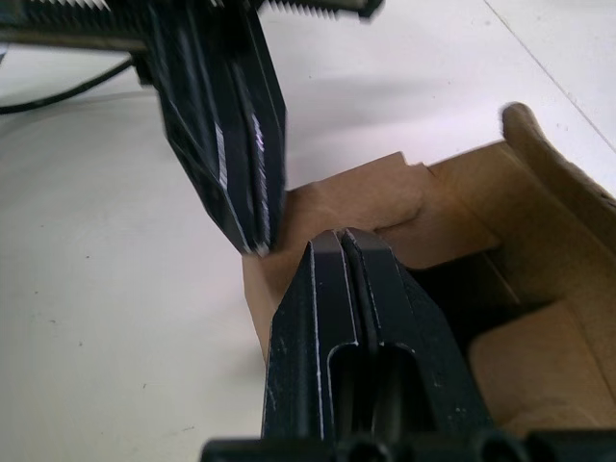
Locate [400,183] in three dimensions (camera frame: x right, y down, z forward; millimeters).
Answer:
(29, -15, 119)

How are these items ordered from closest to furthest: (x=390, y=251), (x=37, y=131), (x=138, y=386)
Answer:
1. (x=390, y=251)
2. (x=138, y=386)
3. (x=37, y=131)

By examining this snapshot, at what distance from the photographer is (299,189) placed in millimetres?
121

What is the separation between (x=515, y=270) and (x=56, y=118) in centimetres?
23.1

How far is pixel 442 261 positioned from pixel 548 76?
0.768 ft

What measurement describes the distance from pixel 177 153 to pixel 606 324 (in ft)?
0.377

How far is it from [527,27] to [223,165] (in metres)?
0.310

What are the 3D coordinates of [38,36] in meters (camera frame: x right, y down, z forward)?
(-0.074, -0.053, 0.102)

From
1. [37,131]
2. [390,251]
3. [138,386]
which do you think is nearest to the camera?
[390,251]

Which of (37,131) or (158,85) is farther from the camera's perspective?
(37,131)

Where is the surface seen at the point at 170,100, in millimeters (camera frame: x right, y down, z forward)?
(-35, -33, 95)

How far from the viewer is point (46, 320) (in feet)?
0.489

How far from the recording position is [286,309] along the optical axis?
6.8 centimetres

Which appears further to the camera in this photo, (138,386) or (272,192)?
(138,386)

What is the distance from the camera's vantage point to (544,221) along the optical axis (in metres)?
0.096

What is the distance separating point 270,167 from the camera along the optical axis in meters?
0.098

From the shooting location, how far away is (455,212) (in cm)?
11.5

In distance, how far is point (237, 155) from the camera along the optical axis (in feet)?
0.314

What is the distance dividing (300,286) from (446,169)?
7.7cm

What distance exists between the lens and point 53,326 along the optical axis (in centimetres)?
14.8

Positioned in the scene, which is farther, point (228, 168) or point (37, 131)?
point (37, 131)

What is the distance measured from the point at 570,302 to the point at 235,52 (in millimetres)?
110

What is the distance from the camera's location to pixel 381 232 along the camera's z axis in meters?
0.114
